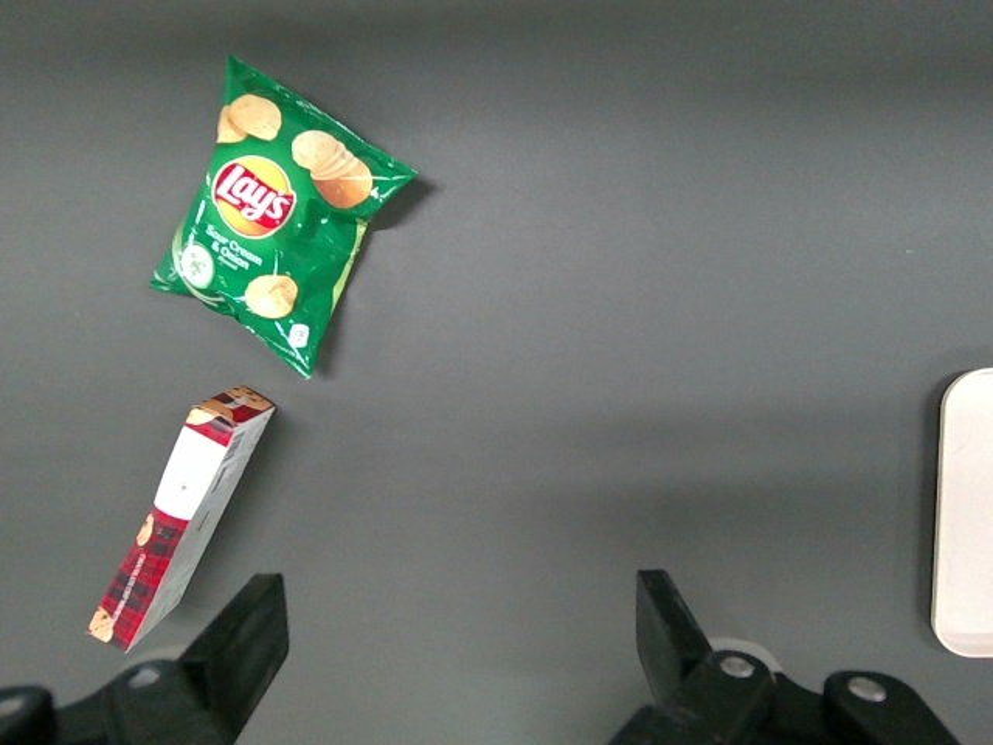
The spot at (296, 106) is 4.8 cm above the work surface.
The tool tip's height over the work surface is 38.9 cm.
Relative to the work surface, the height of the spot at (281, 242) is 6.9 cm.
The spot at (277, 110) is 5.6 cm above the work surface.
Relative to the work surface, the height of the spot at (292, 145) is 6.5 cm.
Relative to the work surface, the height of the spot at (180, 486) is 9.2 cm.
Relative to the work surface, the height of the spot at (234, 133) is 6.7 cm.
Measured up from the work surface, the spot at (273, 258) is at 6.8 cm.
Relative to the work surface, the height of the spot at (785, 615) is 0.0 cm.
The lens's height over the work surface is 54.0 cm.
